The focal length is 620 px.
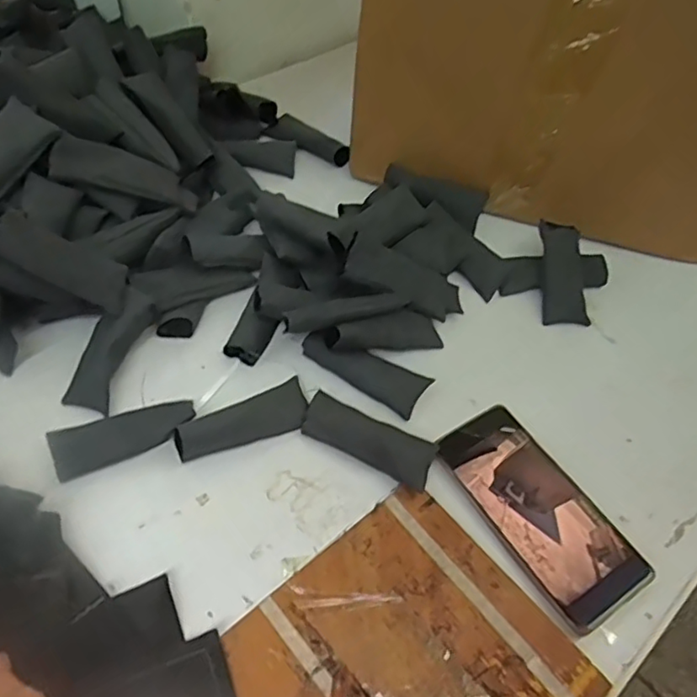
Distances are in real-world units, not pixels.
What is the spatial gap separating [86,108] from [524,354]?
442mm

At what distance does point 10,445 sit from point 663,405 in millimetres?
537

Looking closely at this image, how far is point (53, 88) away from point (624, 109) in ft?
1.817

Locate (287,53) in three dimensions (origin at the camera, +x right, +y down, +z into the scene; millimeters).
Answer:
(-72, -350, 731)

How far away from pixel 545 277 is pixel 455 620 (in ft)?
1.052

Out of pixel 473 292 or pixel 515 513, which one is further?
pixel 473 292

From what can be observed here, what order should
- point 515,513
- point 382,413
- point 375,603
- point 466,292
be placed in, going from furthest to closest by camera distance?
point 466,292 > point 382,413 > point 515,513 > point 375,603

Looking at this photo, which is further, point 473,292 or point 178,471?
point 473,292

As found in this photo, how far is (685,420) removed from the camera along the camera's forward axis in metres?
0.539

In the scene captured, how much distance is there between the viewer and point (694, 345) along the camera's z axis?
581mm

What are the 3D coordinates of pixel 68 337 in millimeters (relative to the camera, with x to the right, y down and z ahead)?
(-237, -10, 521)

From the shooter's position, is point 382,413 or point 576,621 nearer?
point 576,621

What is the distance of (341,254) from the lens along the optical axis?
1.666 ft

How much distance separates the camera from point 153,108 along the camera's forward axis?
58.3 cm

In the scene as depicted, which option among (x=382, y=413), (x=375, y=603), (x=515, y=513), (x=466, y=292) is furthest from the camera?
(x=466, y=292)

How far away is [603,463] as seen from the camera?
47.7cm

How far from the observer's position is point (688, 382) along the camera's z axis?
1.868 ft

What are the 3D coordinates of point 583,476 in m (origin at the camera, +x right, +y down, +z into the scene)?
(0.178, 0.097, 0.466)

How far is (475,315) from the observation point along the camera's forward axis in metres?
0.555

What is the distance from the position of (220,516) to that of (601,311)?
1.262 feet

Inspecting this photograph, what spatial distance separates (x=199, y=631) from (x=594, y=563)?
0.266m

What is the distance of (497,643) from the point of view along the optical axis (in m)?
0.388

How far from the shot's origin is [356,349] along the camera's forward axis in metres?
0.508
